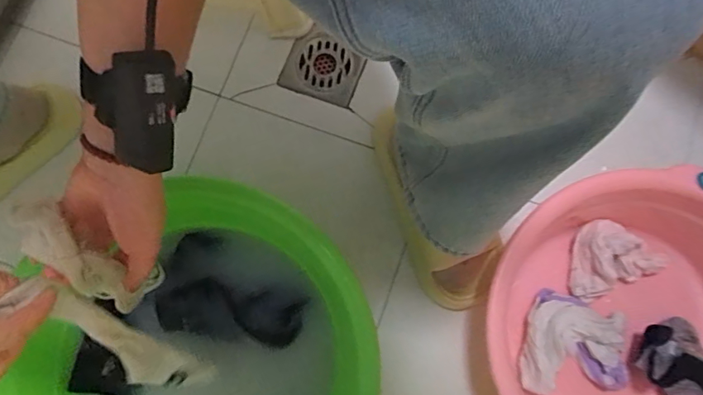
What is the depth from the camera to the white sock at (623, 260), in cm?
58.4
